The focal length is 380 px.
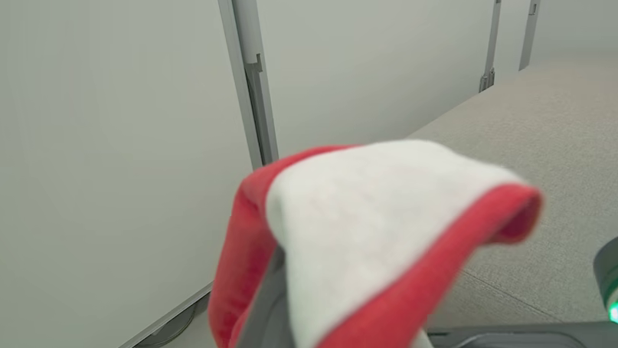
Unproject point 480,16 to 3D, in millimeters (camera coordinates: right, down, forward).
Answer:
(609, -558, 1301)

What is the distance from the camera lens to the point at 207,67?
0.655m

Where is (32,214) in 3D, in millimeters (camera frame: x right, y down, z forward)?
(-384, 56, 531)

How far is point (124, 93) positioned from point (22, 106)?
0.128 meters

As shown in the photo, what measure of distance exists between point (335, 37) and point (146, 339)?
0.763 metres

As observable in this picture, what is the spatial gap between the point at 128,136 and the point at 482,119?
605mm

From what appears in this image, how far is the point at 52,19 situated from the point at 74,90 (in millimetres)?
91

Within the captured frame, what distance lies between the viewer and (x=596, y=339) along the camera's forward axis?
10.4 centimetres

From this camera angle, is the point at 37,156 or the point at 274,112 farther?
the point at 274,112

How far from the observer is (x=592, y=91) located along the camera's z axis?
2.374 feet

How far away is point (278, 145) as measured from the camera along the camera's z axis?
822 millimetres

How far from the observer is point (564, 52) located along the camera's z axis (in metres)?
1.259

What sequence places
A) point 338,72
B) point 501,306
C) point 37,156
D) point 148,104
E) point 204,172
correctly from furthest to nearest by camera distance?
point 338,72, point 204,172, point 148,104, point 37,156, point 501,306

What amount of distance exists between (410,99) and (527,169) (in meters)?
0.672

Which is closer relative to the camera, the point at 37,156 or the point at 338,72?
the point at 37,156

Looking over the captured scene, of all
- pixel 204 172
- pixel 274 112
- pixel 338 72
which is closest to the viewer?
pixel 204 172

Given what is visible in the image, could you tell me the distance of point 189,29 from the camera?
2.021 ft

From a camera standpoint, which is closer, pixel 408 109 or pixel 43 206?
pixel 43 206

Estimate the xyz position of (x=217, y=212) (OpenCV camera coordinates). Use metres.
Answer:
(-0.182, 0.078, 0.757)

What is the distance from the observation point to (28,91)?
1.607 feet

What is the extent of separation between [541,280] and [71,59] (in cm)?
63.1

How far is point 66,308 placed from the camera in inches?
23.54

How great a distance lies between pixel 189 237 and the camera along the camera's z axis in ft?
2.383
